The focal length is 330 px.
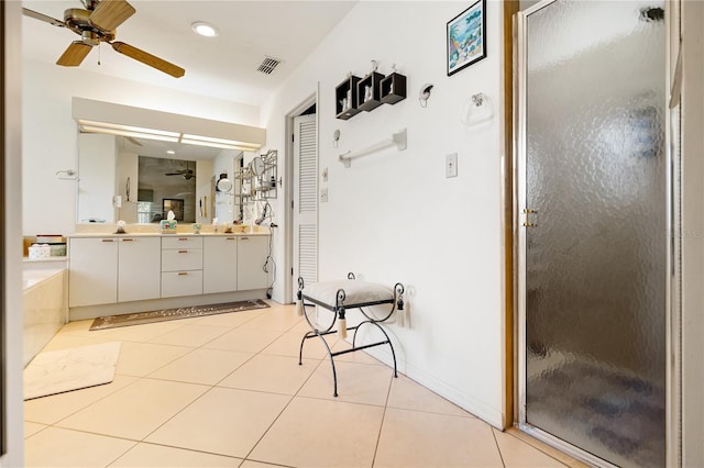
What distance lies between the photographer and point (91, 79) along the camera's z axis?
341 cm

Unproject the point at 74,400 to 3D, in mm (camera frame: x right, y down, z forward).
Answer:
(-1361, 817, 1620)

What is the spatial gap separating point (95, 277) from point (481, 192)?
11.0 ft

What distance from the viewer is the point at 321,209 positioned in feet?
9.35

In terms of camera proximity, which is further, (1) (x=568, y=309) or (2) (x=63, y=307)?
(2) (x=63, y=307)

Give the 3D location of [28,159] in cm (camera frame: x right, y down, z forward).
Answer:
(-304, -70, 310)

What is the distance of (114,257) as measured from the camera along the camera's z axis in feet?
10.2

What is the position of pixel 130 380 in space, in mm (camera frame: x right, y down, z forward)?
(-1230, 815, 1835)

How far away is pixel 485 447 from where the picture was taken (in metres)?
1.27

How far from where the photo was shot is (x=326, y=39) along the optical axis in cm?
284

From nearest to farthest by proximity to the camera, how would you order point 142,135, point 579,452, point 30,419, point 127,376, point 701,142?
point 701,142 < point 579,452 < point 30,419 < point 127,376 < point 142,135

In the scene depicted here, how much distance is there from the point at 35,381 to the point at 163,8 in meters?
2.60

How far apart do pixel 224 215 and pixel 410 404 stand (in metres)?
3.38

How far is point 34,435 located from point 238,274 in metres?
2.48

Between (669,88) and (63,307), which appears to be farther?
(63,307)

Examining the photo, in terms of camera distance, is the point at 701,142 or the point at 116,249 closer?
the point at 701,142

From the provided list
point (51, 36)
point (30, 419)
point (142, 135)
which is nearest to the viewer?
point (30, 419)

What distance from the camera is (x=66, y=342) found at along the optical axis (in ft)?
8.07

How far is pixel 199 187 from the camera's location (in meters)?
4.07

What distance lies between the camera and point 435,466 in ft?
3.81

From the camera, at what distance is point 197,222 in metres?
4.06

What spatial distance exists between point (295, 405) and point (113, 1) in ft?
7.54

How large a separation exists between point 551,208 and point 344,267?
1519 mm
